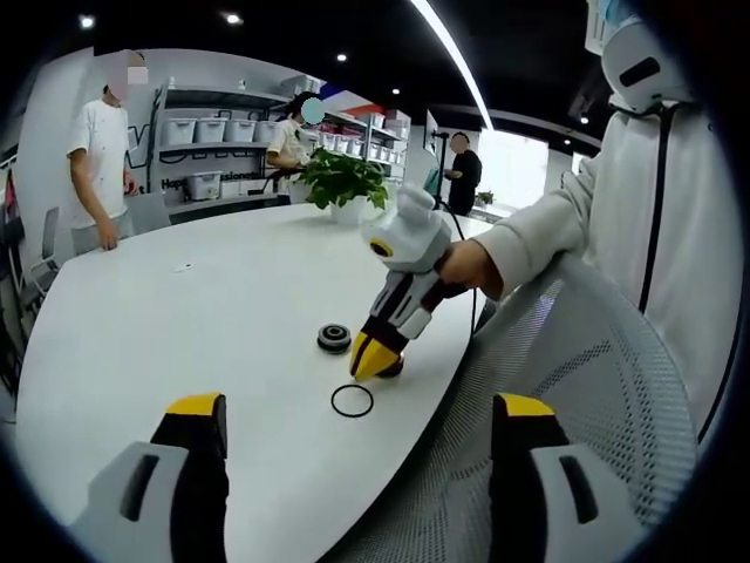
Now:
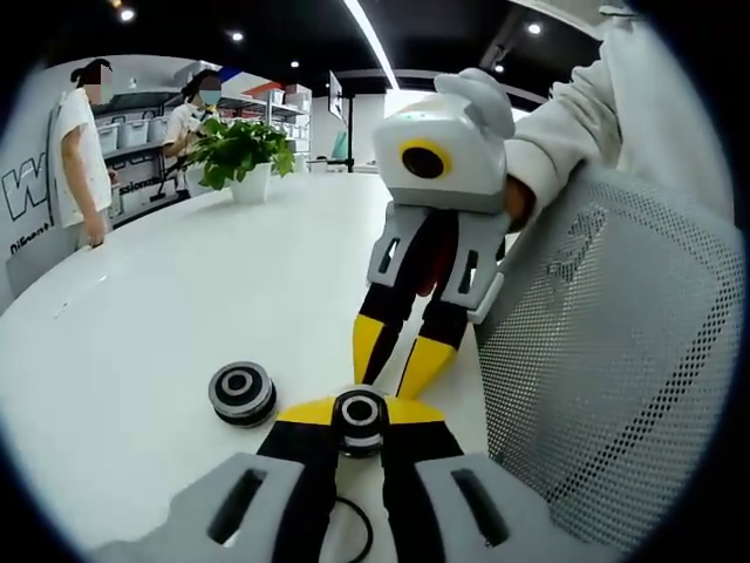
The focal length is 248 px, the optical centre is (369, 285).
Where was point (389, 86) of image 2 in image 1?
[484, 125]
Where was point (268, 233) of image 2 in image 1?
[359, 257]
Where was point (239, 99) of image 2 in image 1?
[341, 117]
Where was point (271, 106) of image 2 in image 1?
[371, 128]
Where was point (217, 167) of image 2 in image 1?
[322, 190]
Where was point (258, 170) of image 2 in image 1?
[356, 200]
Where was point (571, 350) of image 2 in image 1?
[507, 361]
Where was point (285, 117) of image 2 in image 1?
[383, 141]
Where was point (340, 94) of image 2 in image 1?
[435, 132]
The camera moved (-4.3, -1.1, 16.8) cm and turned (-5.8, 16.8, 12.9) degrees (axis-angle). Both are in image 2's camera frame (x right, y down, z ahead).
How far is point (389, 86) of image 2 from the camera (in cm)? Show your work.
In image 1: (484, 125)
Lens distortion: too large to triangulate
Depth by eye ≈ 386.6 cm
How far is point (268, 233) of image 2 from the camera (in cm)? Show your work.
In image 1: (359, 257)
Lens distortion: too large to triangulate
Depth by eye ≈ 42.3 cm
